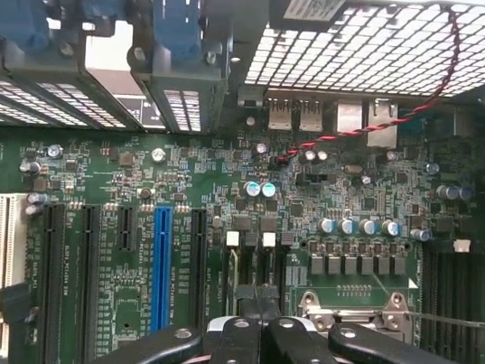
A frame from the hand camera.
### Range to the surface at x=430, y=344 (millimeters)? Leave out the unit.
222

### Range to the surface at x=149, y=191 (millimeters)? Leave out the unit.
205

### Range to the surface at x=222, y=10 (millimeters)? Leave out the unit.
101

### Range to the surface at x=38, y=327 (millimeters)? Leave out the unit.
195

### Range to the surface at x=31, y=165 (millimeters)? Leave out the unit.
194

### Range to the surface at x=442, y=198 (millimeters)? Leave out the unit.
226

